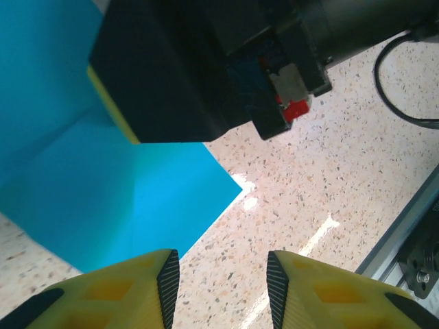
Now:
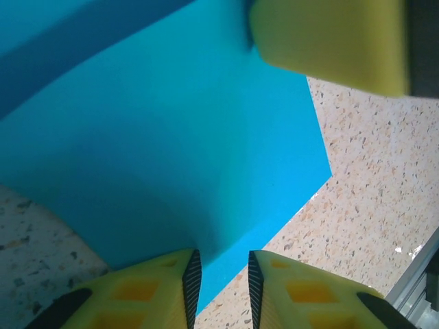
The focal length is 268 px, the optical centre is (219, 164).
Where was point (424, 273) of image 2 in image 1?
[395, 262]
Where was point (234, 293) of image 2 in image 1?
hidden
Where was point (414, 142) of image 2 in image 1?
[327, 152]
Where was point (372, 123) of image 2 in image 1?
[269, 148]
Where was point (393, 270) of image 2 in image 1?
[344, 261]
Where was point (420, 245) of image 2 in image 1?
[375, 237]
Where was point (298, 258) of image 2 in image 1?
[221, 255]
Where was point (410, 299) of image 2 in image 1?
hidden
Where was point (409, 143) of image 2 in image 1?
[322, 154]
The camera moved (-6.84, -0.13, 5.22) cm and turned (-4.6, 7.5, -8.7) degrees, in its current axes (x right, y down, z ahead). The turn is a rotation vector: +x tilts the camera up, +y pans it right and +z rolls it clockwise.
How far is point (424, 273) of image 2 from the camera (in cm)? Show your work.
Match in image 1: (395, 262)
Lens distortion: small
With the camera's turn undone = (395, 262) rotated by (4.6, -7.5, 8.7) degrees = (331, 253)
Parallax in x = 331 - 424 = -93 px
Pixels from centre = 331 - 219 = 112 px
Depth = (focal length * move right - pixels from centre * move ahead) / parallax = (268 * (-6.84) - 112 * 5.22) / (-93) = (-1833.12 - 584.64) / (-93) = -2417.76 / (-93) = 26.0 cm
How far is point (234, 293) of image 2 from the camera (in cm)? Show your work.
Match in image 1: hidden, so can't triangulate
Depth: about 11.0 cm
